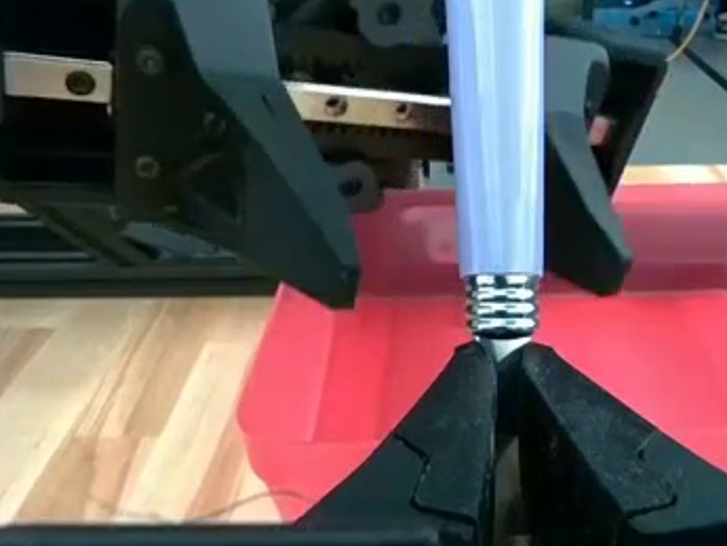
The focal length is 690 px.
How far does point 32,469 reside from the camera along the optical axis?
311 mm

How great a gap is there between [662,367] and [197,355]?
9.38 inches

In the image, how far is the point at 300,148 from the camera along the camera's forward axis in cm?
13.2

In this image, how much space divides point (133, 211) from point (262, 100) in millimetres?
48

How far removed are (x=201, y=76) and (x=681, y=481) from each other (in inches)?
4.56

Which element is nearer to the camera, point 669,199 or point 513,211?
point 513,211

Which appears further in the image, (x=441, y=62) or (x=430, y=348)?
(x=430, y=348)

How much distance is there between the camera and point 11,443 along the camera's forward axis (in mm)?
326

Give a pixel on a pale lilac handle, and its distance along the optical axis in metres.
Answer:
[489, 83], 0.101 metres

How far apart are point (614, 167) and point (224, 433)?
0.21 meters

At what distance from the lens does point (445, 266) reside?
0.39 m

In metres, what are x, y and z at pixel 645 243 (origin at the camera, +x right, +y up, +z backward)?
(0.158, 0.017, -0.366)

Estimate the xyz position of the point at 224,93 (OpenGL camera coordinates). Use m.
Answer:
(-0.027, 0.035, -0.139)

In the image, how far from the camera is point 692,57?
3725 millimetres

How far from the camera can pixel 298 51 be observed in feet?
0.59

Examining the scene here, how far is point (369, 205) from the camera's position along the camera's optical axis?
207mm

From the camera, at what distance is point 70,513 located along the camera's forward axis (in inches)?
11.33

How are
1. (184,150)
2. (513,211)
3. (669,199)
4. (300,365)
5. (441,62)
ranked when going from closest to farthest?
(513,211) → (184,150) → (441,62) → (300,365) → (669,199)
